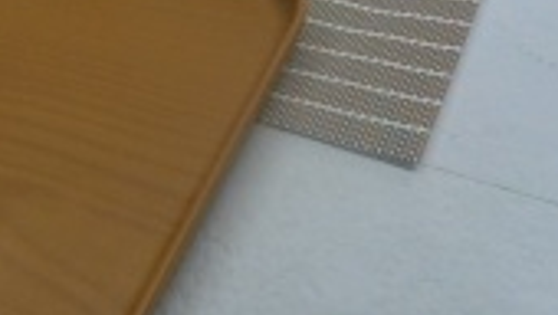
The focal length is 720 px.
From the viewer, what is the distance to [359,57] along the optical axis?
0.828 feet

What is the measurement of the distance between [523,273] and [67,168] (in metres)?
0.138

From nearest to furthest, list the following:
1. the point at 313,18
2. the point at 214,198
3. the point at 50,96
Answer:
the point at 214,198 → the point at 50,96 → the point at 313,18

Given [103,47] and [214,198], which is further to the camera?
[103,47]

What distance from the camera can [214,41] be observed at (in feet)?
0.829

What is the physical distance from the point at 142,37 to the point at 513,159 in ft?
0.427

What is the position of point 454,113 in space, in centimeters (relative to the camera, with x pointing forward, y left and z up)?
(23.7, -5.5, 1.3)

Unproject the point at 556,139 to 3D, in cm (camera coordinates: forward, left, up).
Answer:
(23.1, -8.5, 0.5)

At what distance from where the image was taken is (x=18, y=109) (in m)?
0.235

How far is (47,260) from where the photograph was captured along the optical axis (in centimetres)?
19.9

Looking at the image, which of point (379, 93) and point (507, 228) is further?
point (379, 93)

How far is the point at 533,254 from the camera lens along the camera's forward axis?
0.206m

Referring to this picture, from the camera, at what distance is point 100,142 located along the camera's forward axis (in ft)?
0.741

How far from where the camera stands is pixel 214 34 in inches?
10.03

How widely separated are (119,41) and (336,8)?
0.078 meters

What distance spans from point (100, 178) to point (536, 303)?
0.131 m

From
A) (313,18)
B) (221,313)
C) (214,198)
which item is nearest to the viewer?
(221,313)

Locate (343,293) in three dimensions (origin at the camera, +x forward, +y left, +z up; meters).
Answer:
(0.197, -0.017, -0.038)

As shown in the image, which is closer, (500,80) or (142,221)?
(142,221)

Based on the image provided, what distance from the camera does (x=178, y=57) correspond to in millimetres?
249

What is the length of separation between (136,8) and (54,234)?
0.098 meters

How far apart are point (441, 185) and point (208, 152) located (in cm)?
7.1

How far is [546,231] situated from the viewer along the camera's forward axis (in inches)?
8.28
